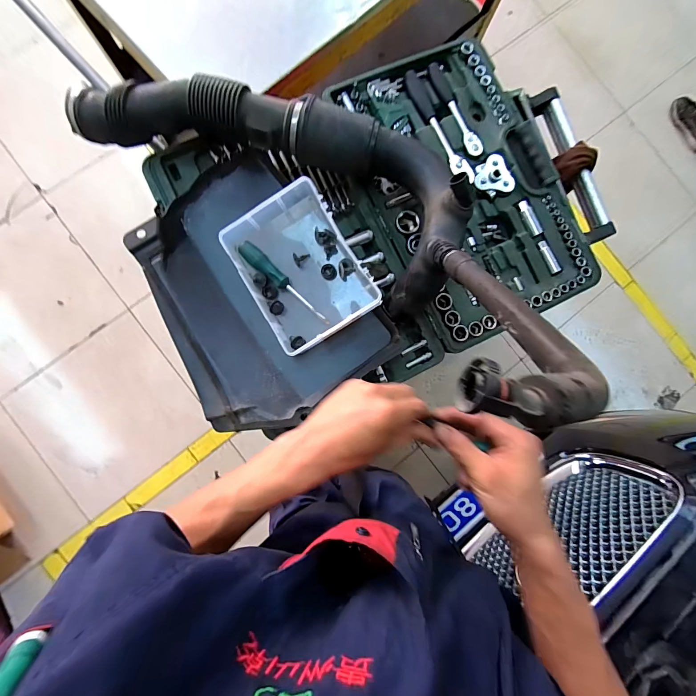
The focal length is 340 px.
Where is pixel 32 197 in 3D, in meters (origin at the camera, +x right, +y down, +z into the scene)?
(-1.207, -0.575, 1.282)

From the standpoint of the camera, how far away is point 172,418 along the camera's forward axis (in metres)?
1.32

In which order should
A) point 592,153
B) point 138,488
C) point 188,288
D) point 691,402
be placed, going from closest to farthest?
point 188,288 < point 592,153 < point 138,488 < point 691,402

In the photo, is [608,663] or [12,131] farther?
[12,131]

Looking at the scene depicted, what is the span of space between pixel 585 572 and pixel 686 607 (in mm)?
160

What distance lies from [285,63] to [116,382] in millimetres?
1222

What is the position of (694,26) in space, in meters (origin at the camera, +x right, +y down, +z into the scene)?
(1.415, -1.311, 1.368)

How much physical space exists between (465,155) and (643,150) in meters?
1.45

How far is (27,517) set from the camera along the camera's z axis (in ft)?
4.13

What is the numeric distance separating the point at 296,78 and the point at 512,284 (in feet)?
1.77

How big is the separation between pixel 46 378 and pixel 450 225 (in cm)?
152.8

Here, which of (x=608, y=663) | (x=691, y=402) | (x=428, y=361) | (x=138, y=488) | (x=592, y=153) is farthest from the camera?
(x=691, y=402)

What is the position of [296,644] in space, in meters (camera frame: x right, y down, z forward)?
(-0.032, 0.185, 0.209)

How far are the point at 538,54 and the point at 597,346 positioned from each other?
1.38 meters

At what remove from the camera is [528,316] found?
267 mm

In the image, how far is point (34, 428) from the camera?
49.21 inches

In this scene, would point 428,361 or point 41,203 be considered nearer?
point 428,361

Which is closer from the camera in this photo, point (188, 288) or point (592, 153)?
point (188, 288)

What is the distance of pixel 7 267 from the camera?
1.30 metres

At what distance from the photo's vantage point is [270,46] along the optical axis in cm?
59.6

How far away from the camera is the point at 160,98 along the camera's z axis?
0.50m

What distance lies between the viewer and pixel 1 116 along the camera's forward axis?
127.1 cm

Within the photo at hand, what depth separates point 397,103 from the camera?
0.61 metres
